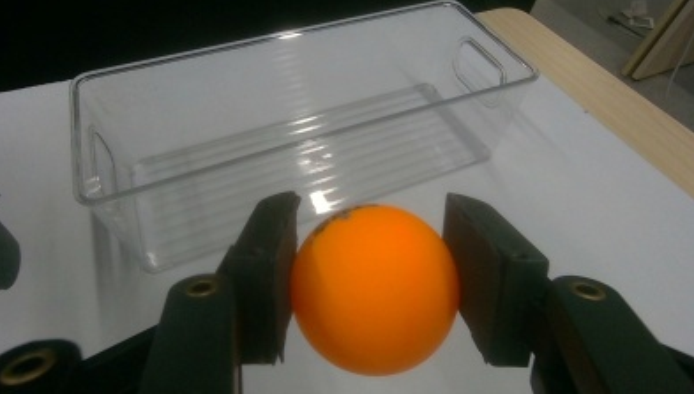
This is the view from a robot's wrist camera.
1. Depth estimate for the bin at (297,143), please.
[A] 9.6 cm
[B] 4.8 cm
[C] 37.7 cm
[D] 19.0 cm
[D]
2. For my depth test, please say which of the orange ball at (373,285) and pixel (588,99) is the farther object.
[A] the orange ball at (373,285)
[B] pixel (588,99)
[B]
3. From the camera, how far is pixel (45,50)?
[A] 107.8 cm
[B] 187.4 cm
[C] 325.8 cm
[A]
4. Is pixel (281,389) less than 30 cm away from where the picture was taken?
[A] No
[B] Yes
[B]
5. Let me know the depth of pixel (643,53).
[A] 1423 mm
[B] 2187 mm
[A]
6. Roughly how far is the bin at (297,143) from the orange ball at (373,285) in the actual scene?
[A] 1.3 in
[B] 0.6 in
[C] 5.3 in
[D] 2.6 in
[C]
